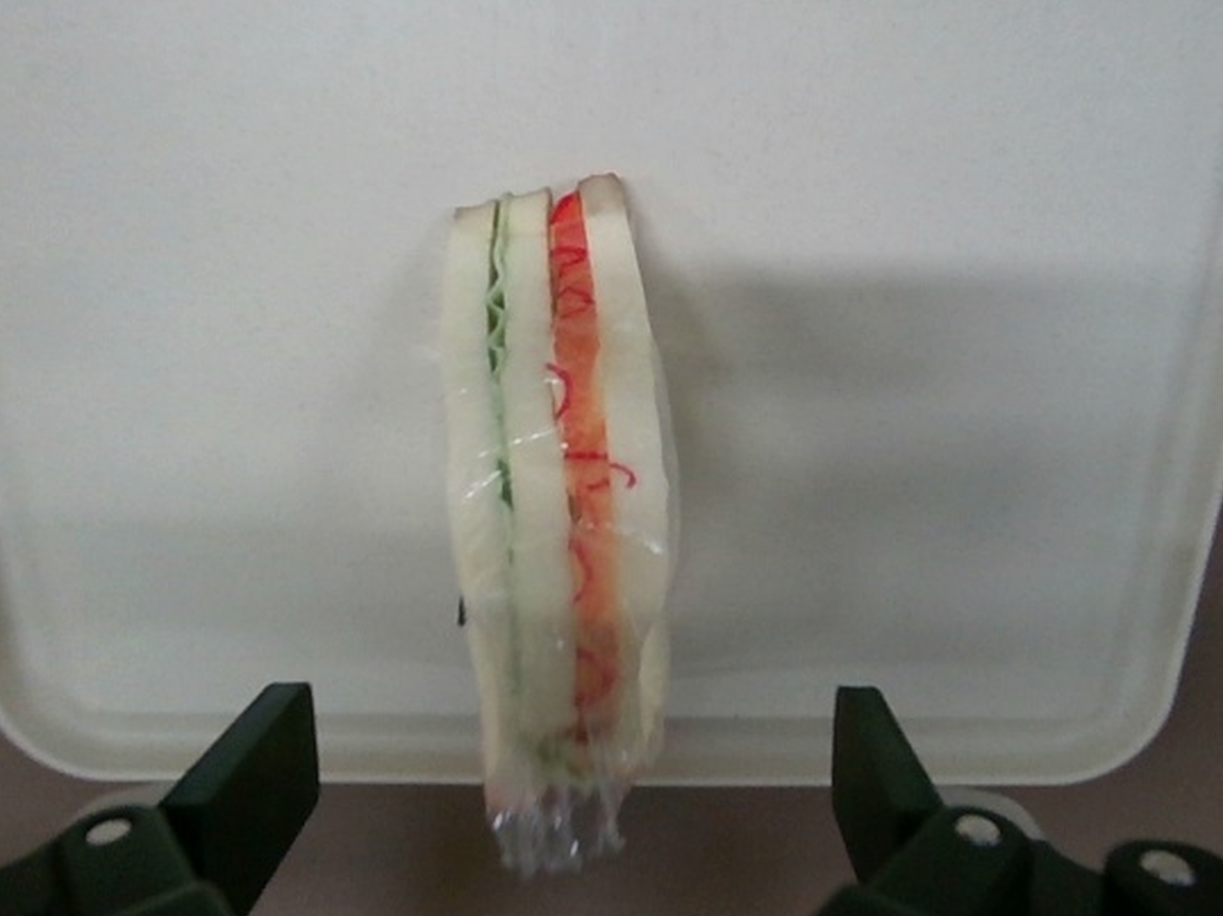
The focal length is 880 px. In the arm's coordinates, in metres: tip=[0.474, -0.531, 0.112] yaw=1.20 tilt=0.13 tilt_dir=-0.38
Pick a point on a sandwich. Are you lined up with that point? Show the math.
Sandwich: at (553, 519)
Spot straight below the gripper: (588, 640)
Gap right in the picture: about -0.007 m
Gap up in the picture: about 0.021 m
Picture right, in the arm's axes = (cos(yaw), sin(yaw)) = (cos(1.20), sin(1.20)) = (0.362, 0.932)
Picture up, in the arm's axes = (-sin(yaw), cos(yaw)) = (-0.932, 0.362)
Move = gap right * picture right + gap up * picture up = -0.007 * (0.362, 0.932) + 0.021 * (-0.932, 0.362) = (-0.022, 0.001) m
Target = tip + move = (0.474, -0.531) + (-0.022, 0.001) = (0.452, -0.530) m
Distance to move = sqrt((-0.022)^2 + 0.001^2) = 0.022 m
Lined up (within 0.02 m)? 0.022 >= 0.02, so no
